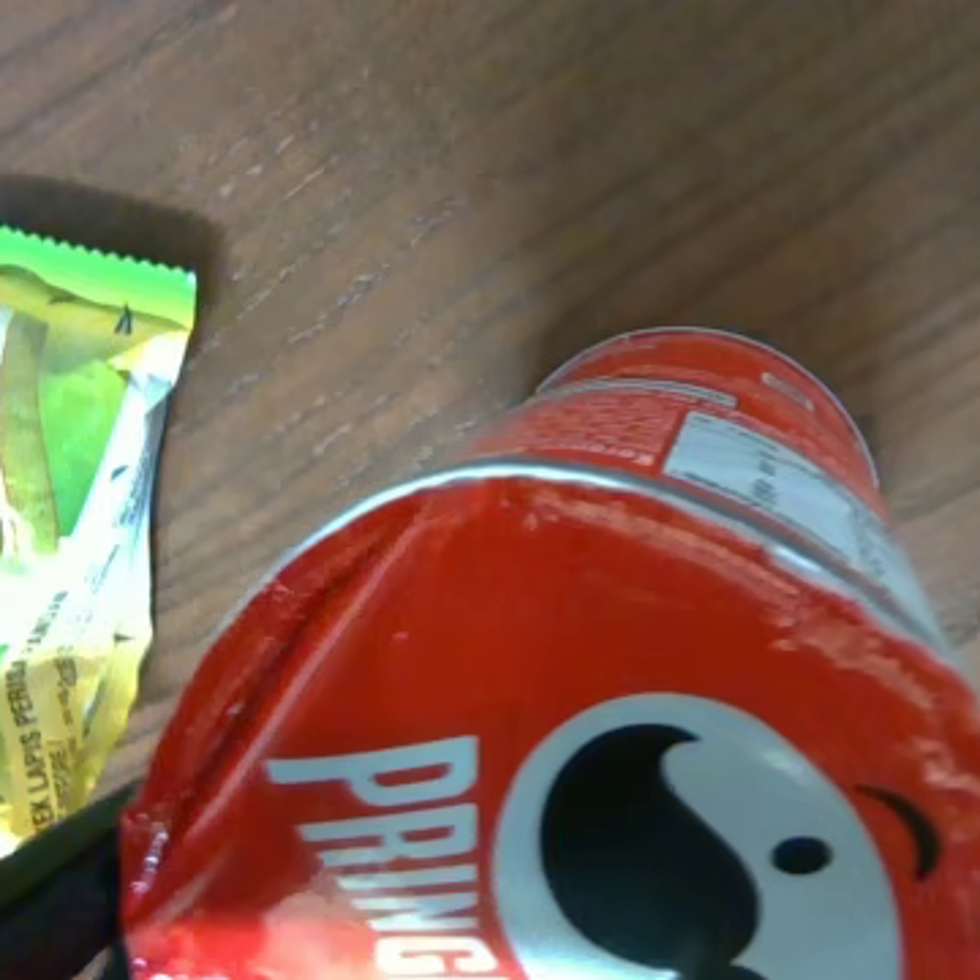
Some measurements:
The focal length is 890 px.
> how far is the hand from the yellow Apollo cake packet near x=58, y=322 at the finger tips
13.1 cm
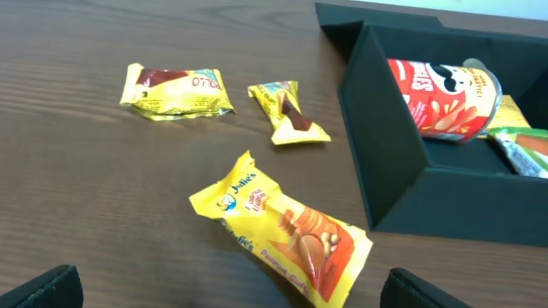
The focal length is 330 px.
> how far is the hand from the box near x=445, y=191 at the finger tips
18.0 cm
